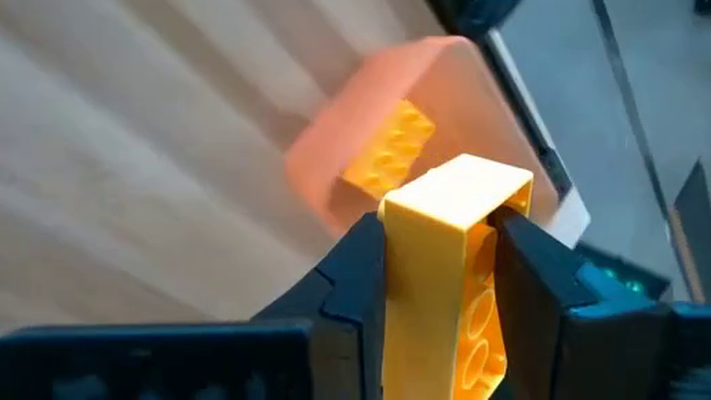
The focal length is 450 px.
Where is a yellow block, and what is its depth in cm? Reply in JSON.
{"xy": [380, 164], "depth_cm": 28.7}
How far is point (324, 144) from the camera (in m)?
0.244
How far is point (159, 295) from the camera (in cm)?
24.6
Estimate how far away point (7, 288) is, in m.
0.202
